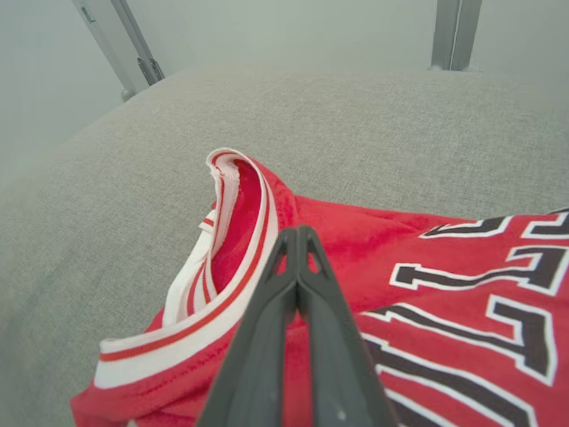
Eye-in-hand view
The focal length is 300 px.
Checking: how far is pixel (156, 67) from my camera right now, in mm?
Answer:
1117 millimeters.
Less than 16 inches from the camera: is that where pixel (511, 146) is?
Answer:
Yes.
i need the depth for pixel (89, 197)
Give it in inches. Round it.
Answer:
12 inches.
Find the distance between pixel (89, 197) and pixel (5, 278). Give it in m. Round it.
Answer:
0.10 meters.
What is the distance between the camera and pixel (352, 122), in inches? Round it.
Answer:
11 inches.
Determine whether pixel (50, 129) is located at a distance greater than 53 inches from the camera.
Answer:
No.
